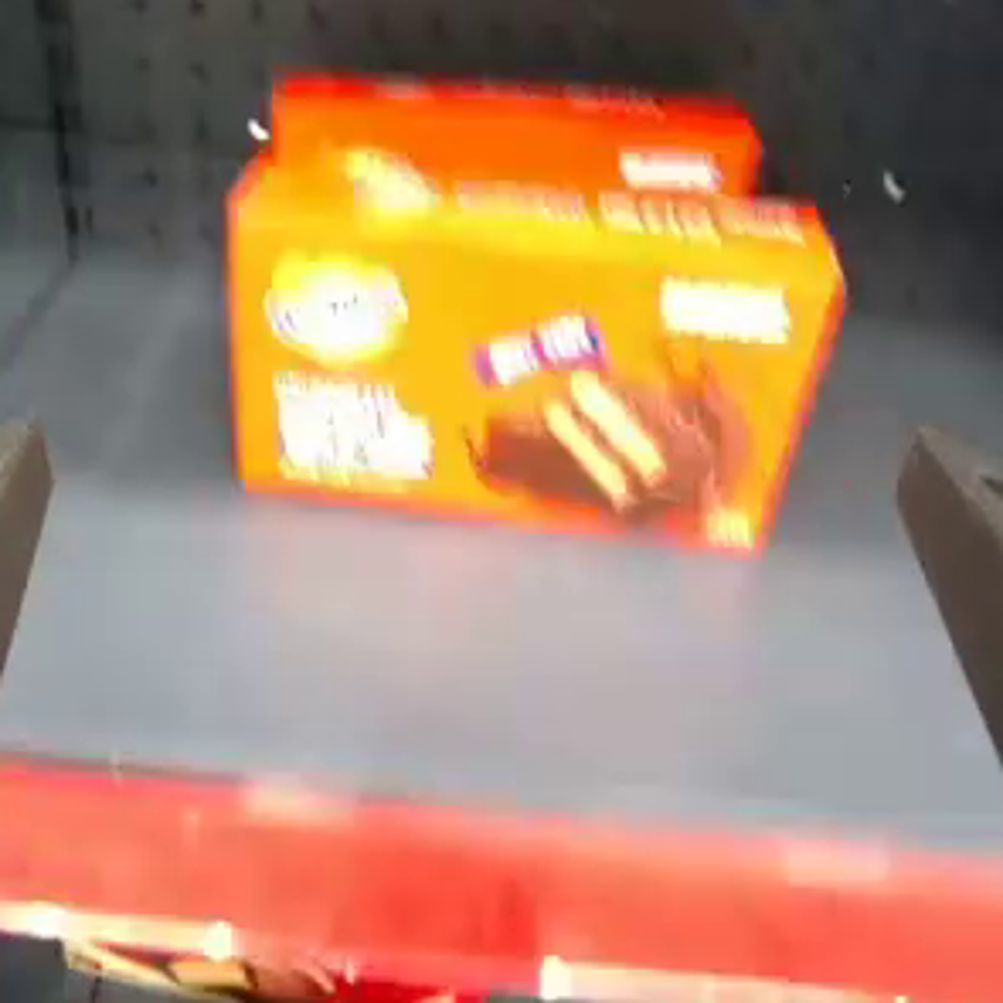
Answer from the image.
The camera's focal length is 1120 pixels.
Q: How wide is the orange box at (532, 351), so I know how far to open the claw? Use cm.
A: Looks like 11.5cm.
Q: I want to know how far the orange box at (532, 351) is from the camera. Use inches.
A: Looks like 14.3in.
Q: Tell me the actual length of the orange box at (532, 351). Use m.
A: Estimated 0.190m.
